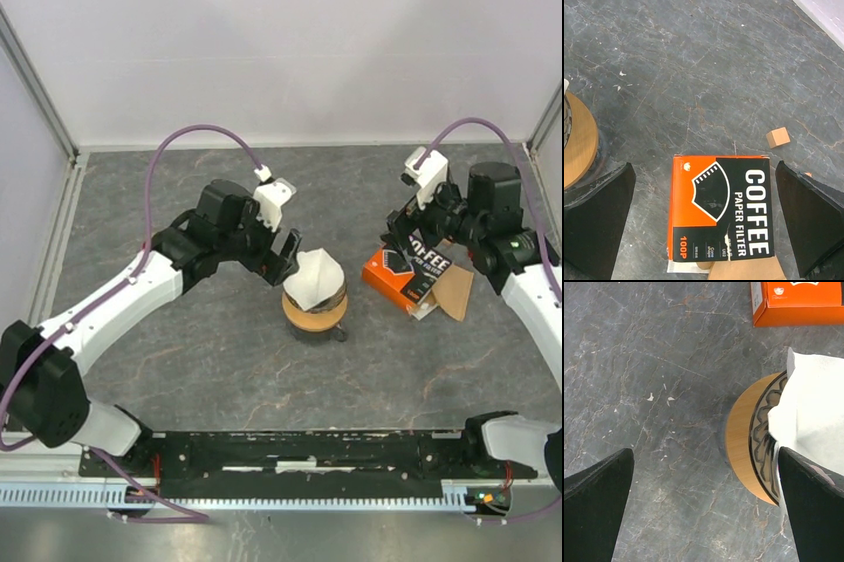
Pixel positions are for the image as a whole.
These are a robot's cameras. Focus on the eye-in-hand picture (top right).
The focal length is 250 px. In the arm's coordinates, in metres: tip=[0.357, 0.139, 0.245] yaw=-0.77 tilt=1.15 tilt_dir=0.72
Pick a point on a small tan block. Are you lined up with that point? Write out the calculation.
Small tan block: pixel (778, 137)
Spot straight below the gripper: (682, 189)
Gap right in the picture ≈ 0.149 m
Gap up in the picture ≈ 0.082 m
Picture right, in the arm's axes = (cos(yaw), sin(yaw)) = (cos(-0.77), sin(-0.77)) = (0.718, -0.696)
Picture up, in the arm's axes = (-sin(yaw), cos(yaw)) = (0.696, 0.718)
Move = gap right * picture right + gap up * picture up = 0.149 * (0.718, -0.696) + 0.082 * (0.696, 0.718) = (0.164, -0.045) m
Target = tip + move = (0.357, 0.139) + (0.164, -0.045) = (0.521, 0.094) m
Length of the move = sqrt(0.164^2 + (-0.045)^2) = 0.170 m
Lined up (within 0.02 m)? 0.170 >= 0.02, so no
